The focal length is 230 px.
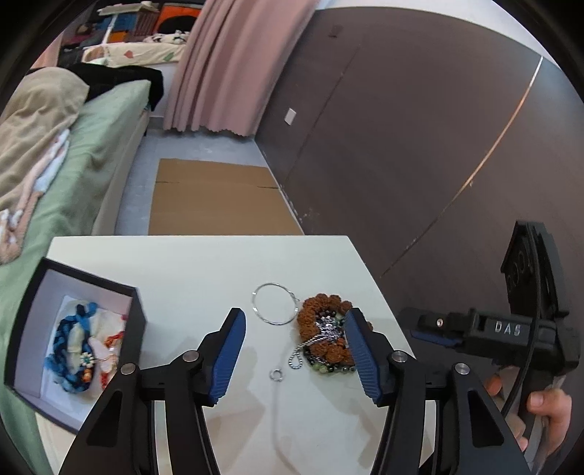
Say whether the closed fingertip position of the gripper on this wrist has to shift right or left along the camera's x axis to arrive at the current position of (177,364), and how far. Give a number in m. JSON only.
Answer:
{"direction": "left", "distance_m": 0.042}

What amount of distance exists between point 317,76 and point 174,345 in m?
1.279

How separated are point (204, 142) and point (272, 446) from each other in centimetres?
156.9

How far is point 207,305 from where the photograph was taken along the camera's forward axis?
20.4cm

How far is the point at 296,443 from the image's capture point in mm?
145

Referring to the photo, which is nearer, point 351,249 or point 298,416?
point 298,416

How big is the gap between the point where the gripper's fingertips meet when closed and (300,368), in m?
0.104

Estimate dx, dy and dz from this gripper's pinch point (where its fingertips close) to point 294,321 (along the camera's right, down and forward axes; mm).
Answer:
(1, 37, 103)

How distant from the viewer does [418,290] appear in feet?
1.909

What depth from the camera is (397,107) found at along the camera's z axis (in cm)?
58.1

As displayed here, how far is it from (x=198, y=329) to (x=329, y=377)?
0.137 m

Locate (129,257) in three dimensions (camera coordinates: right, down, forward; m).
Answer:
(-0.174, 0.004, 0.193)

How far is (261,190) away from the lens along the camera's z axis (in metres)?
1.158

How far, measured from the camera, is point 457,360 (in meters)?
0.447

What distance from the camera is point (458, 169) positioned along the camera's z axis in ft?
1.478

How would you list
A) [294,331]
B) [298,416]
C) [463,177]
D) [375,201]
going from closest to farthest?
[298,416] < [294,331] < [463,177] < [375,201]

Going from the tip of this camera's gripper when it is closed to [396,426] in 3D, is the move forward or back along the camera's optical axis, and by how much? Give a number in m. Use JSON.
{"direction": "back", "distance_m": 0.088}

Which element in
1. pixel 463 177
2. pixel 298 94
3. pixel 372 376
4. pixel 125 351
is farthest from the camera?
pixel 298 94

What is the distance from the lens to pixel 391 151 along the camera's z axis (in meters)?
0.632

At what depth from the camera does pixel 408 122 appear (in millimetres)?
560

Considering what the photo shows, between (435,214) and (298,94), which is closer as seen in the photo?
(435,214)

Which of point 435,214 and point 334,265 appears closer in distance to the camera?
point 334,265

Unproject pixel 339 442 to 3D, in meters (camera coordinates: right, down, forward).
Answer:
(0.044, 0.179, 0.155)

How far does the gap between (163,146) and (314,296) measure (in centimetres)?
135.7

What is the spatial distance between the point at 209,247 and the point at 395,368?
0.231m

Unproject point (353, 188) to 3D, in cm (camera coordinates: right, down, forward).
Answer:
(22.3, -24.1, 78.8)

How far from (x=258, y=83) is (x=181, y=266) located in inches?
56.63
